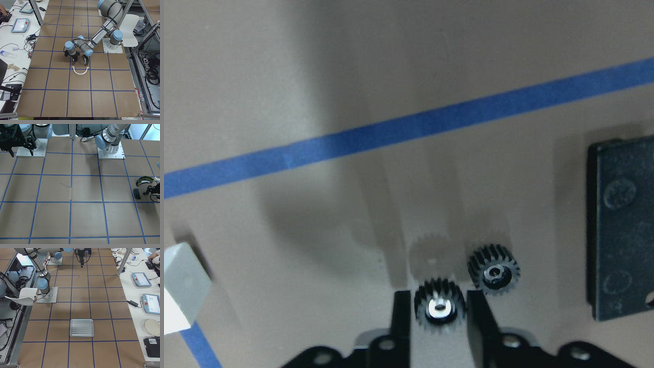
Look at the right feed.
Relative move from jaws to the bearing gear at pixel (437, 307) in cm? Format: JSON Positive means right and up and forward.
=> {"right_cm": 0.0, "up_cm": 0.2, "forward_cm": 0.0}
